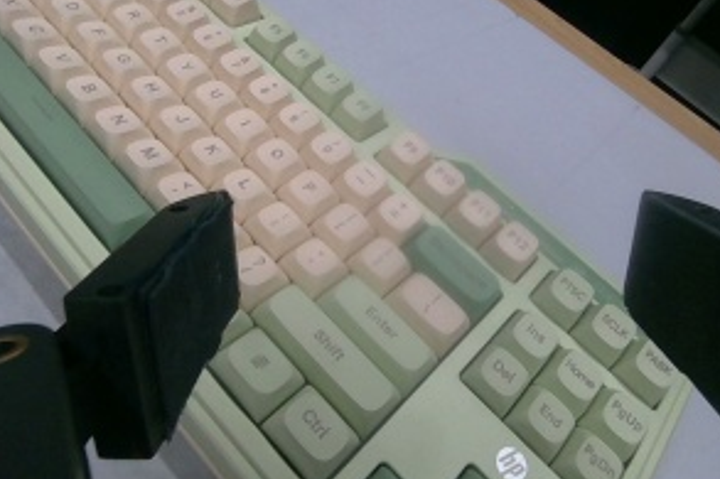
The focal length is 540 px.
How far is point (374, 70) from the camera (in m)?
0.317
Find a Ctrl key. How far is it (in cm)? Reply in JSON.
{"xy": [308, 433], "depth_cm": 14.3}
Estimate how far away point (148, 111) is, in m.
0.200
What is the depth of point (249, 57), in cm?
22.7
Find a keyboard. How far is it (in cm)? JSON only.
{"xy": [438, 369], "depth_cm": 17.4}
